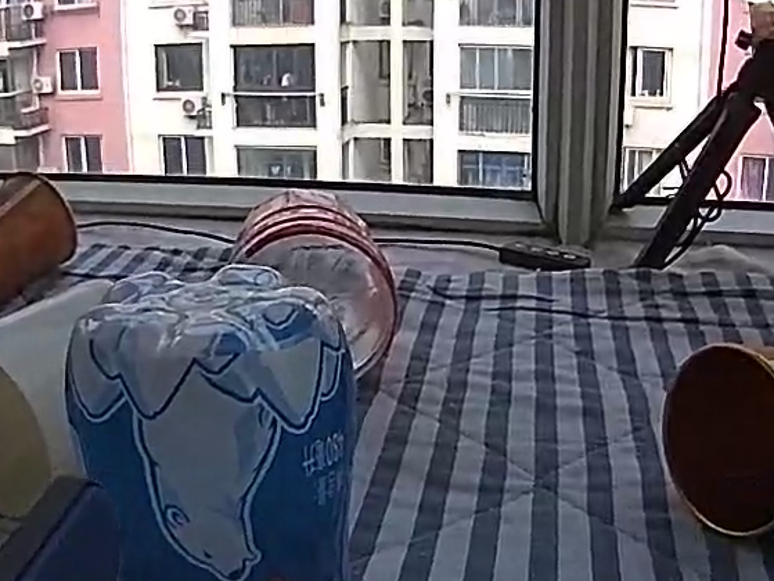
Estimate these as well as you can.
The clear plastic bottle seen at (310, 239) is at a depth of 39.9 centimetres.
